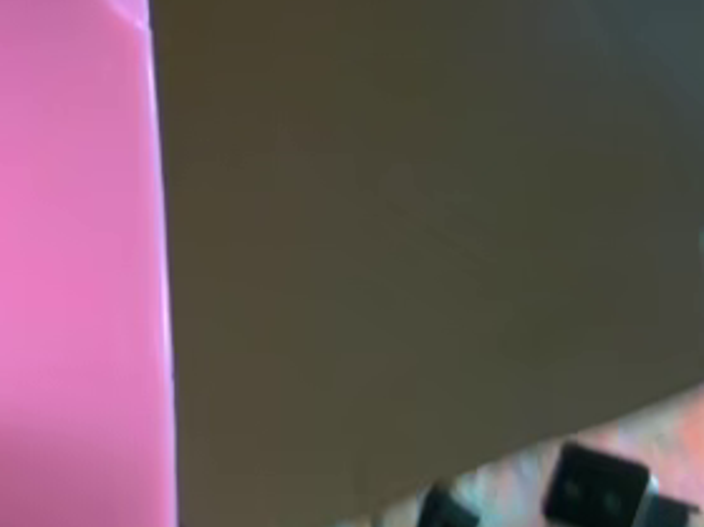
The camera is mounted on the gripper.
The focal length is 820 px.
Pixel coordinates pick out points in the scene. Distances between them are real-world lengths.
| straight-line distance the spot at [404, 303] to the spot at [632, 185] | 0.26 meters |
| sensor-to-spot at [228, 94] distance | 0.86 meters |
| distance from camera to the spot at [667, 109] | 0.93 meters |
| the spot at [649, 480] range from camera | 0.41 meters |
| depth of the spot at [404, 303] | 0.94 meters |
